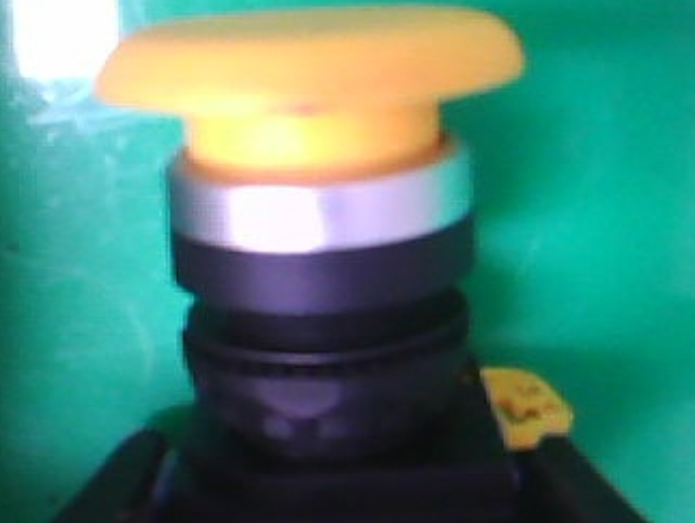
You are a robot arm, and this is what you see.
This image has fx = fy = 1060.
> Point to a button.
315,80
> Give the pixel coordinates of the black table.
black table not visible
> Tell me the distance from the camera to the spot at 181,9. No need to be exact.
12 centimetres
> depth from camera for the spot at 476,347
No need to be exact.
13 centimetres
